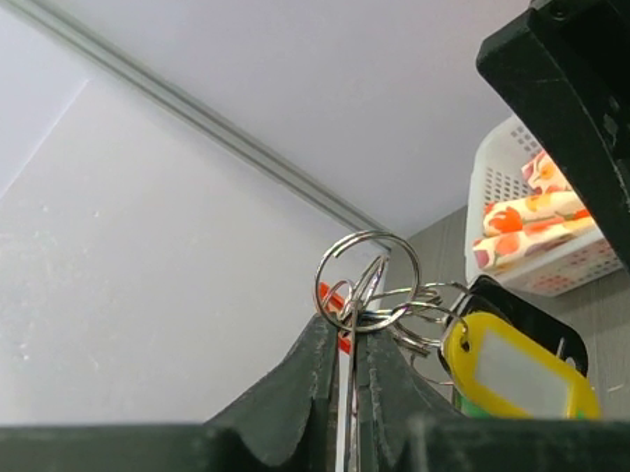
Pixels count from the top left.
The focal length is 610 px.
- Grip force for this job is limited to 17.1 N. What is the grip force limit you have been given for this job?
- The grip force limit is 17.1 N.
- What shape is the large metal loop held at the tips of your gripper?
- A round ring
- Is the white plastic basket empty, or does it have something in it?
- It has some floral-patterned items in it.
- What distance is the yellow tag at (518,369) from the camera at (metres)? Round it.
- ~0.14 m
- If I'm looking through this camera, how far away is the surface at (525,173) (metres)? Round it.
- ~0.79 m
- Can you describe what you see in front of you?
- Your dark gripper fingers are holding a bunch of metal rings with a yellow tag and a black item hanging nearby. Behind them are plain whitish surfaces, and to the right a white plastic basket holds some floral-patterned items. A black object also juts into view at the upper right.
